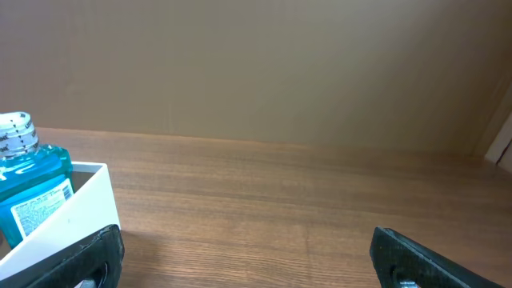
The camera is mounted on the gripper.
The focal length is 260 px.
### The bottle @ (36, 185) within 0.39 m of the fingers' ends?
yes

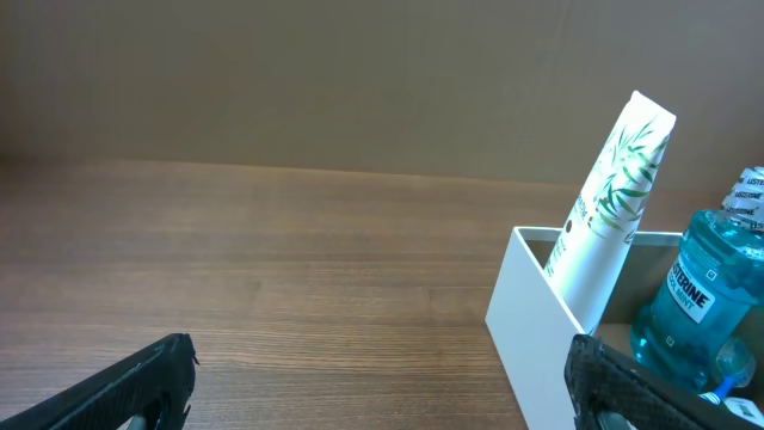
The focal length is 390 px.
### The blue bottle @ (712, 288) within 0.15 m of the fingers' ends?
no

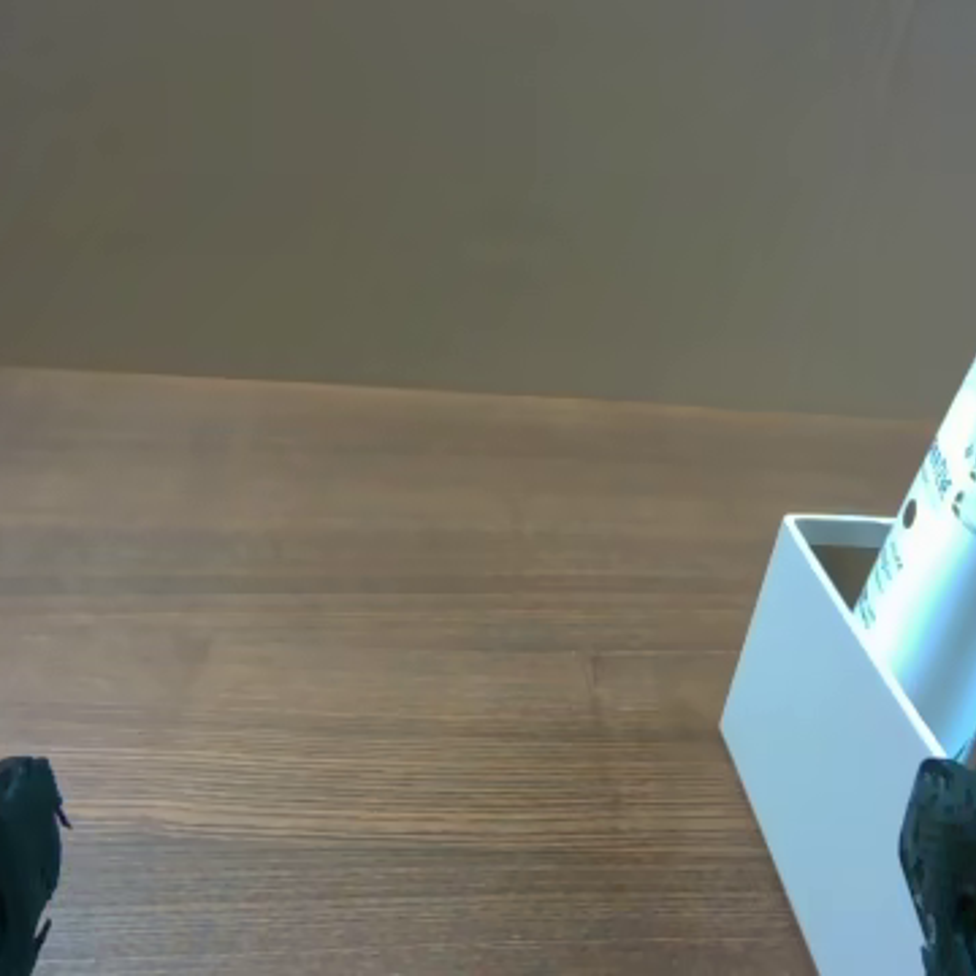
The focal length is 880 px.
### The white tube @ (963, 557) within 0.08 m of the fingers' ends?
no

